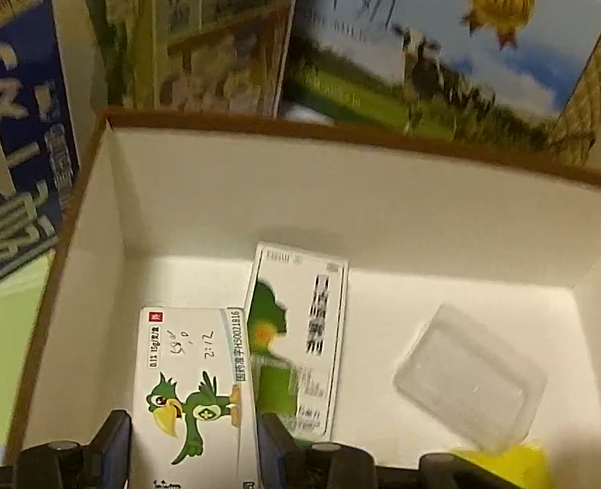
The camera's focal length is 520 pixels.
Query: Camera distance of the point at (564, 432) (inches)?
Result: Depth: 11.9 in.
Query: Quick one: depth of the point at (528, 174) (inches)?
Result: Estimated at 11.1 in.
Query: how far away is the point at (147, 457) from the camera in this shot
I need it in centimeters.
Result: The point at (147, 457) sits about 12.5 cm away.
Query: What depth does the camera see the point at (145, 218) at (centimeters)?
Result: It's roughly 29.9 cm from the lens.
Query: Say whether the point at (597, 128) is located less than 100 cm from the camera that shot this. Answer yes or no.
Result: yes
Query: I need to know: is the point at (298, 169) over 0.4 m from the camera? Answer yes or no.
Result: no
